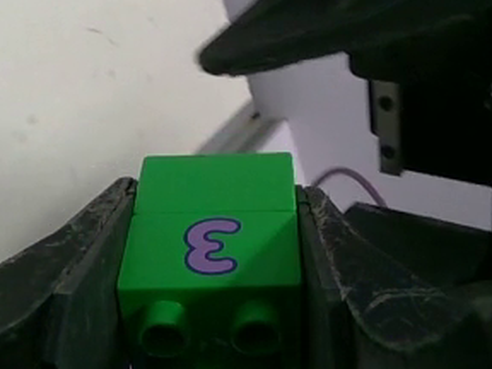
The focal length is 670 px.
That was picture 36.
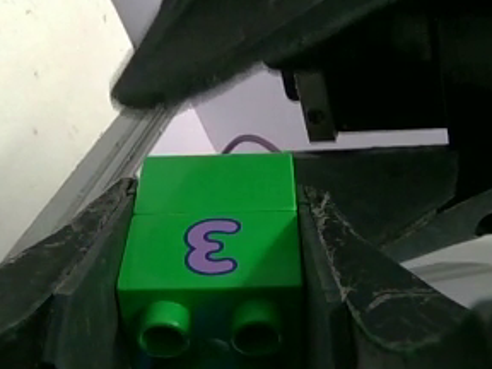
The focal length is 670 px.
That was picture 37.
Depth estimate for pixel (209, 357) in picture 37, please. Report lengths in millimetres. 122 mm
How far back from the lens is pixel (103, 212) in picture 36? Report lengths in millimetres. 123 mm
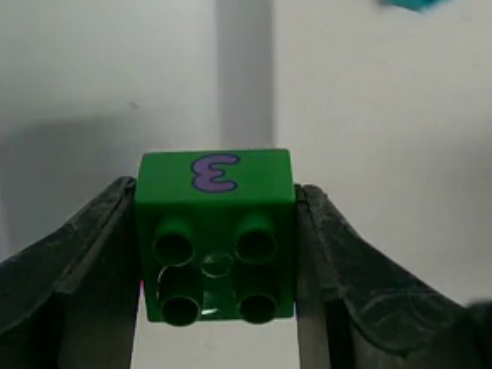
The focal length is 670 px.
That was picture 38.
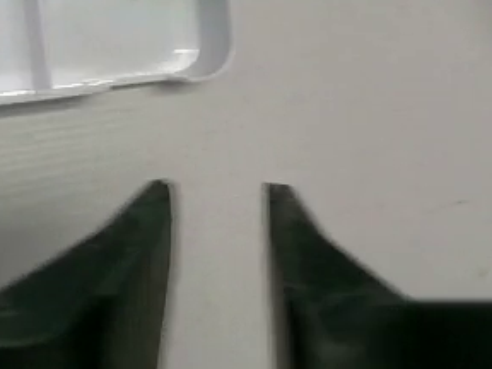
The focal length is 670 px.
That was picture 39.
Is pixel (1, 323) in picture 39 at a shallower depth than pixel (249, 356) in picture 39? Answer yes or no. yes
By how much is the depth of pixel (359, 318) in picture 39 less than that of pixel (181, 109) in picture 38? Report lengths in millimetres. 143 mm
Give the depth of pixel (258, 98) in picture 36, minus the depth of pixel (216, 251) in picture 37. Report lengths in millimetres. 693 mm
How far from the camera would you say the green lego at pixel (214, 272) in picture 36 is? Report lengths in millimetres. 116 mm
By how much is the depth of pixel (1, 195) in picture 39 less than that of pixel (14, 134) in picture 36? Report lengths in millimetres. 135 mm
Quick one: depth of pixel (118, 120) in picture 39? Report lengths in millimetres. 310 mm
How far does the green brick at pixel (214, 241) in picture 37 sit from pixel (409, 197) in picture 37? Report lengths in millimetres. 73 mm
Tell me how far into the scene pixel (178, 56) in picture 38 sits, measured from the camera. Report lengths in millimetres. 211 mm
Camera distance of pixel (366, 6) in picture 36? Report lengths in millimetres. 163 mm
